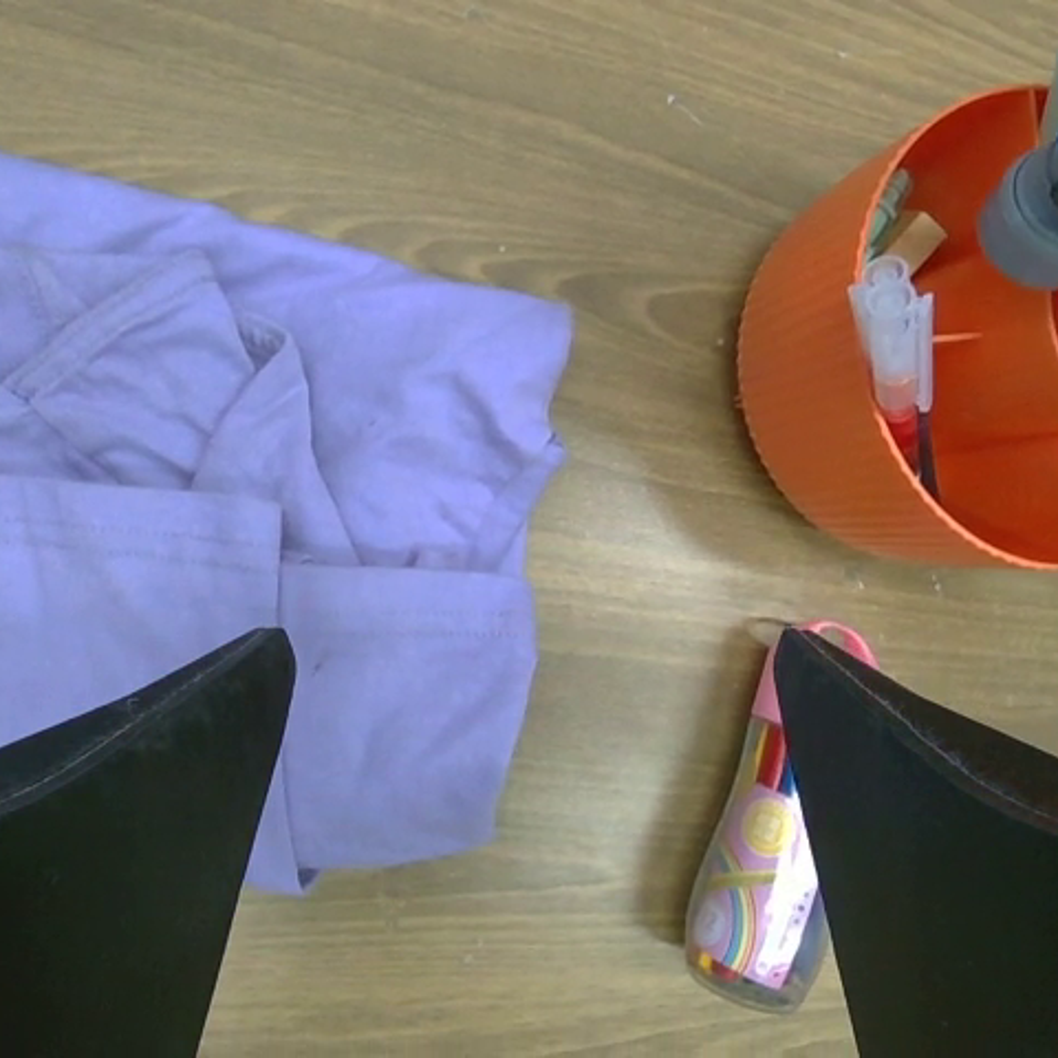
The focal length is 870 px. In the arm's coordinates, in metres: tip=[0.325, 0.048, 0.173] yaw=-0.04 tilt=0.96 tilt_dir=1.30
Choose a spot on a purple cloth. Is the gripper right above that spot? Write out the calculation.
Purple cloth: pixel (122, 486)
Where the gripper would land: (433, 621)
Error right in the picture ≈ -0.085 m
Error up in the picture ≈ 0.039 m
Picture right, in the arm's axes = (cos(yaw), sin(yaw)) = (cos(-0.04), sin(-0.04)) = (0.999, -0.040)
Picture up, in the arm's axes = (-sin(yaw), cos(yaw)) = (0.040, 0.999)
Move = error right · picture right + error up · picture up = -0.085 · (0.999, -0.040) + 0.039 · (0.040, 0.999) = (-0.083, 0.042) m
Target = tip + move = (0.325, 0.048) + (-0.083, 0.042) = (0.242, 0.090) m
Length of the move = √((-0.083)² + 0.042²) = 0.093 m
Lined up (within 0.02 m)? 0.093 ≥ 0.02, so no
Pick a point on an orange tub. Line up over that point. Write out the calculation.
Orange tub: pixel (849, 419)
Where the gripper would land: (433, 621)
Error right in the picture ≈ 0.116 m
Error up in the picture ≈ 0.059 m
Picture right, in the arm's axes = (cos(yaw), sin(yaw)) = (cos(-0.04), sin(-0.04)) = (0.999, -0.040)
Picture up, in the arm's axes = (-sin(yaw), cos(yaw)) = (0.040, 0.999)
Move = error right · picture right + error up · picture up = 0.116 · (0.999, -0.040) + 0.059 · (0.040, 0.999) = (0.118, 0.054) m
Target = tip + move = (0.325, 0.048) + (0.118, 0.054) = (0.443, 0.102) m
Length of the move = √(0.118² + 0.054²) = 0.130 m
Lined up already (within 0.02 m)? 0.130 ≥ 0.02, so no
